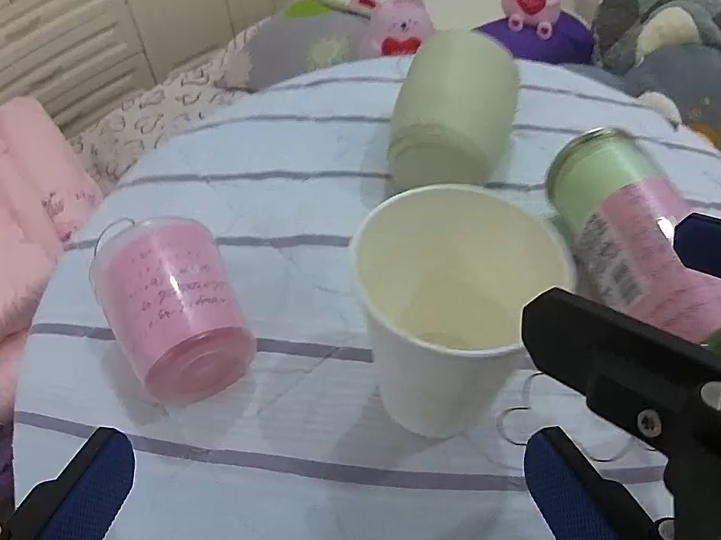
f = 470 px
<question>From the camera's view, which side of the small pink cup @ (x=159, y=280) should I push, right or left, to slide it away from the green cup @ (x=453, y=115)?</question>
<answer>right</answer>
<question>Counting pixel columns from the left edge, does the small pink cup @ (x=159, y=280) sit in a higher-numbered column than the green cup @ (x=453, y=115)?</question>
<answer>no</answer>
